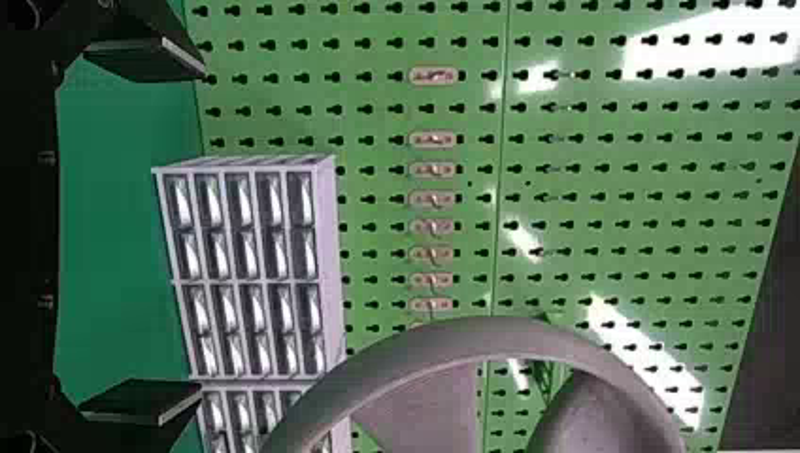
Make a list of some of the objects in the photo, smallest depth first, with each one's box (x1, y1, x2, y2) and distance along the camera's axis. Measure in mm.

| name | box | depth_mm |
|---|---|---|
| gray curved plastic object | [260, 317, 685, 453] | 209 |
| green metal pegboard | [187, 0, 800, 453] | 687 |

